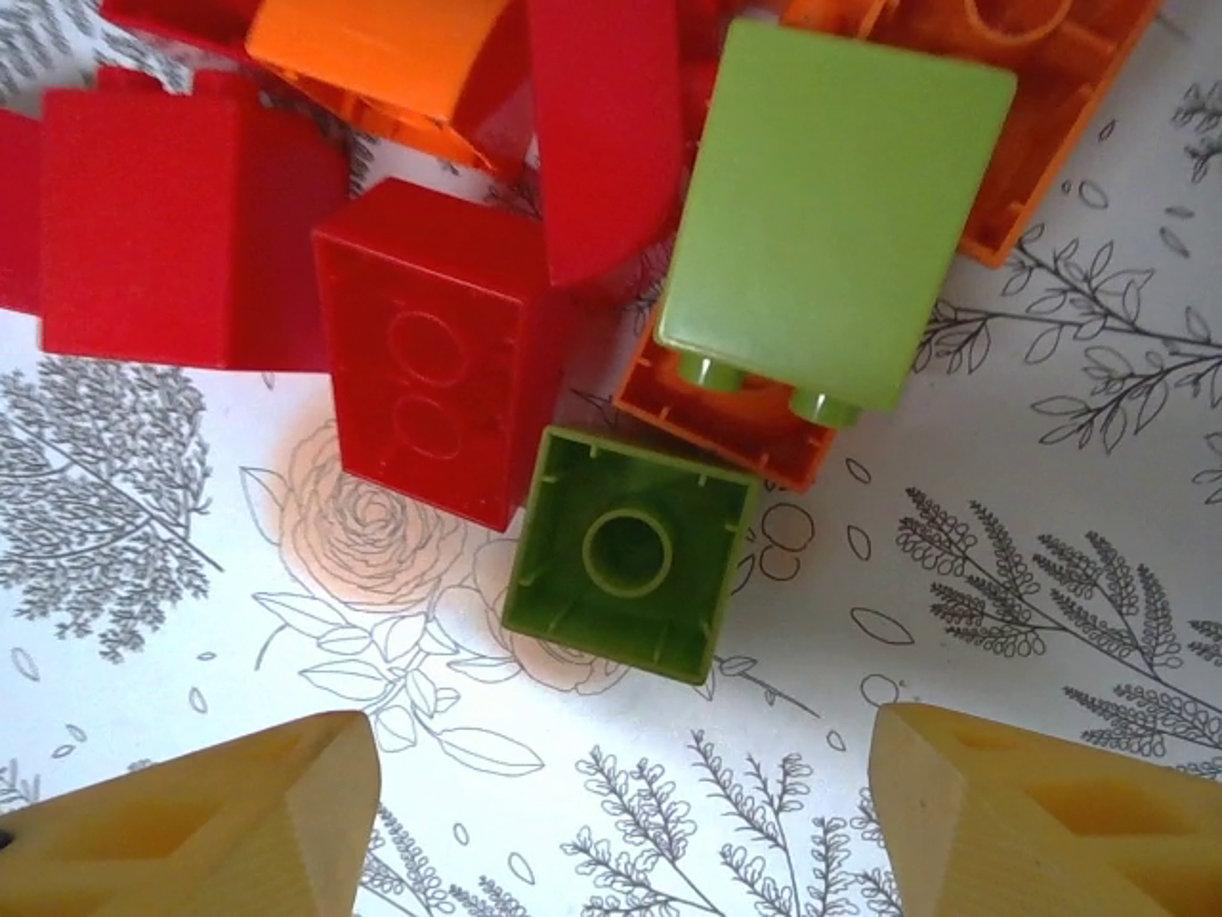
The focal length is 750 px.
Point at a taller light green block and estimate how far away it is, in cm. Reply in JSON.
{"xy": [831, 211], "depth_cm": 8.6}
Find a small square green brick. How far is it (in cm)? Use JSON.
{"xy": [629, 553], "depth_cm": 11.5}
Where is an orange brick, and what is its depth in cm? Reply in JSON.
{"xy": [736, 425], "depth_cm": 11.1}
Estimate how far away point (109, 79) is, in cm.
10.8
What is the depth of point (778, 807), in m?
0.132
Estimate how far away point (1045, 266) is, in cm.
11.7
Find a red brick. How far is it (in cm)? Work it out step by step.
Location: (430, 373)
Endpoints: (326, 324), (561, 384)
Size in the image = sqrt((561 - 326)**2 + (384 - 324)**2) = 243 px
Actual size ~ 3.6 cm
Depth = focal length * actual size / size in the image = 750 * 3.6 / 243 = 11.1 cm
